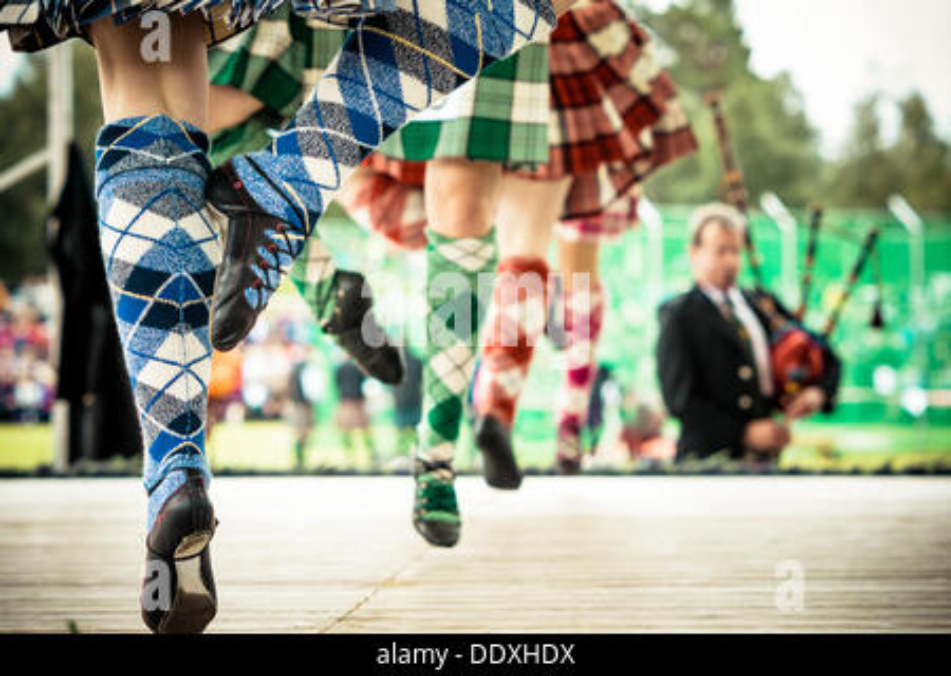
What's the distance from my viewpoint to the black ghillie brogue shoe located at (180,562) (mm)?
1242 millimeters.
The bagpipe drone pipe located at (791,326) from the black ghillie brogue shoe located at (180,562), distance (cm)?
259.1 centimeters.
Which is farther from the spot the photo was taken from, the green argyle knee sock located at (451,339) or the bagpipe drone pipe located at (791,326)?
The bagpipe drone pipe.
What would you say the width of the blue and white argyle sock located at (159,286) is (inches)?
3.5 inches.
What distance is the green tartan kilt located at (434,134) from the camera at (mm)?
1834 millimeters.
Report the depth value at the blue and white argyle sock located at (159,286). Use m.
1.289 meters.
